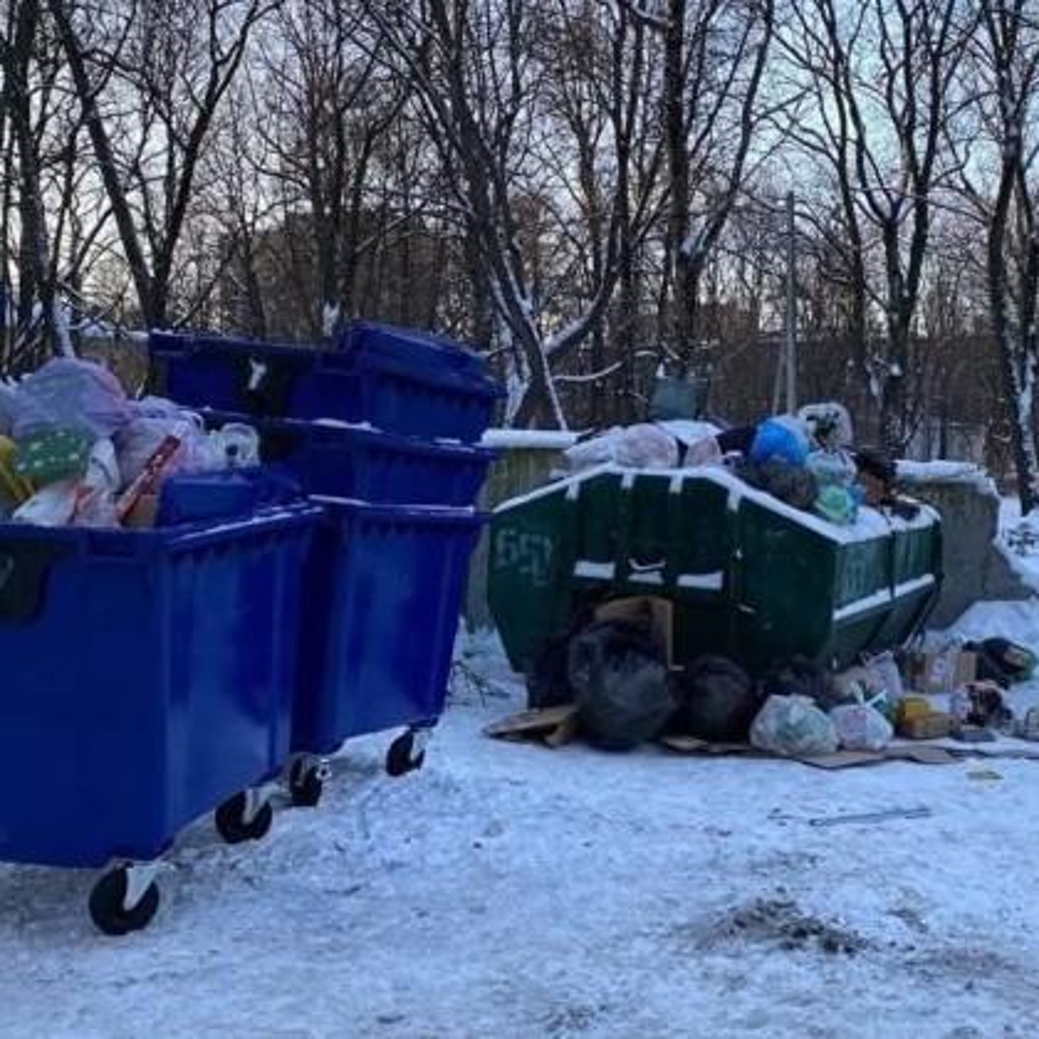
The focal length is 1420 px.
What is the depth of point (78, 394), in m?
4.09
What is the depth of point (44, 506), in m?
3.83
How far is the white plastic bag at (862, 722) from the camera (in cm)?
693.8
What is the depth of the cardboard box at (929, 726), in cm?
730.9
